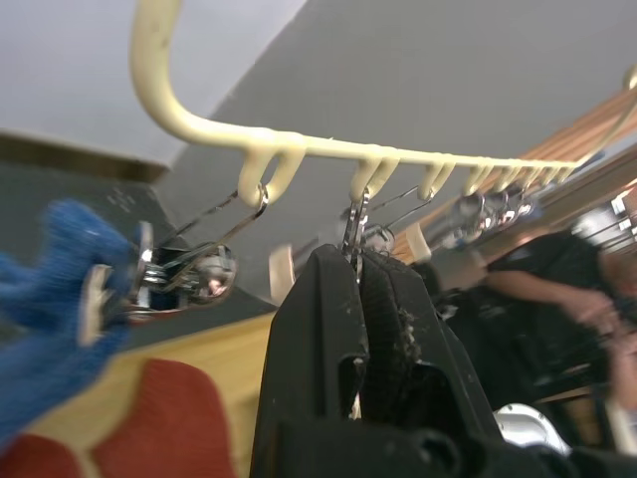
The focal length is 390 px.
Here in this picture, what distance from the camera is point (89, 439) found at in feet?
0.795

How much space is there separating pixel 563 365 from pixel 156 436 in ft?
3.307

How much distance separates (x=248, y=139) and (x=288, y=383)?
0.170 ft

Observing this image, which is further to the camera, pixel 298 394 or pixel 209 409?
pixel 209 409

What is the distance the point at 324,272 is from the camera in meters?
0.076

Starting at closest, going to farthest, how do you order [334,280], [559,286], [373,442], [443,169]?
[373,442] < [334,280] < [443,169] < [559,286]

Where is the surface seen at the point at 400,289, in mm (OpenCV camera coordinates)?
(16, 10, 76)

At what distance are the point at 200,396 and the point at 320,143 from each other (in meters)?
0.273

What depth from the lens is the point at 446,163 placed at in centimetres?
13.4

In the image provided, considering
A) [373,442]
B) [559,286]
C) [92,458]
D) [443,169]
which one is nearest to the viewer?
[373,442]

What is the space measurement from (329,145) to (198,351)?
283mm

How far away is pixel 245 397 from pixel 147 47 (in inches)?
12.13

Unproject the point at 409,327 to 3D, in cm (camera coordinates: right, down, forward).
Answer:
(1.6, 1.6, 6.8)

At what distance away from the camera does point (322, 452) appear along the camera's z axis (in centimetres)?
4.7

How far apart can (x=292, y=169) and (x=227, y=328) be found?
0.995 ft

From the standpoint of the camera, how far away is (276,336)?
7.2cm

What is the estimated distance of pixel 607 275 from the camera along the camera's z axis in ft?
3.148

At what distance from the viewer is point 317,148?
0.097m

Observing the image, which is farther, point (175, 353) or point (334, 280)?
point (175, 353)

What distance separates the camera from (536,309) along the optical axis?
0.967 metres

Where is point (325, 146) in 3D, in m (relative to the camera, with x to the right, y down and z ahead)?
(0.002, -0.023, 0.098)

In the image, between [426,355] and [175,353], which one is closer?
[426,355]

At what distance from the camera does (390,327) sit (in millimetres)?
70
